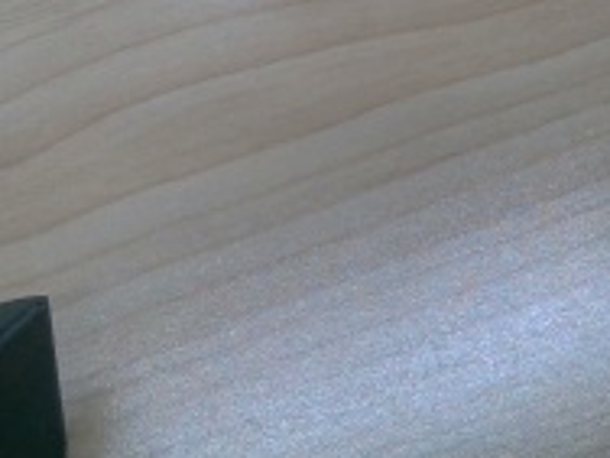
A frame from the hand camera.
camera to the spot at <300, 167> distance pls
123 millimetres
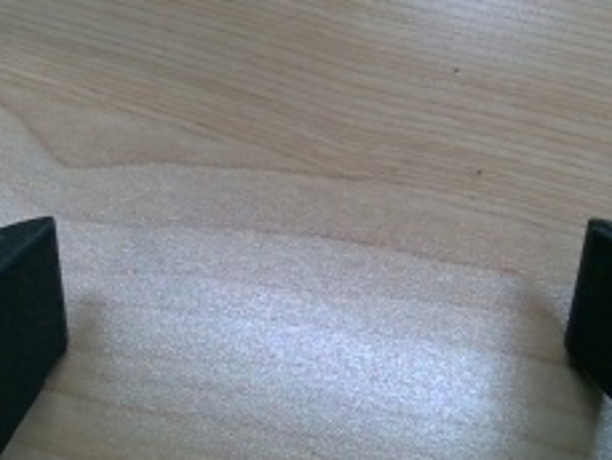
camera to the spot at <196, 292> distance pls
103 millimetres
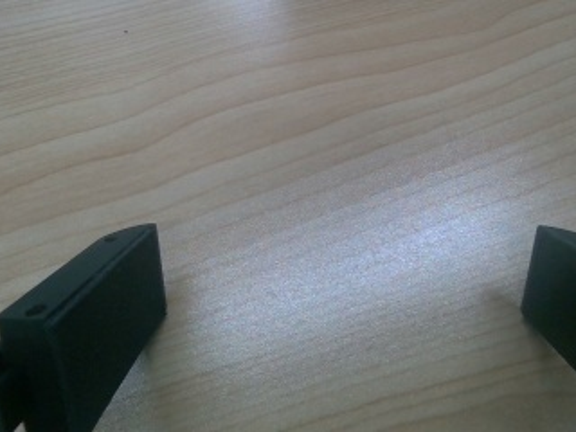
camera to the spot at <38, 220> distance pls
114 millimetres
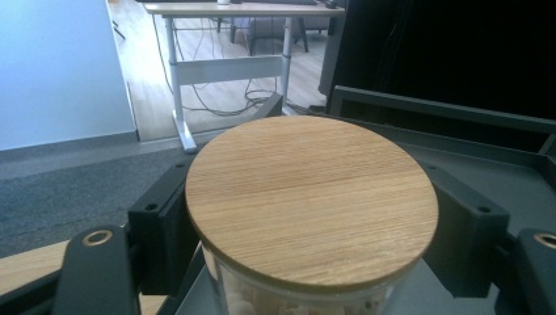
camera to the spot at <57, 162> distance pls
1389 millimetres
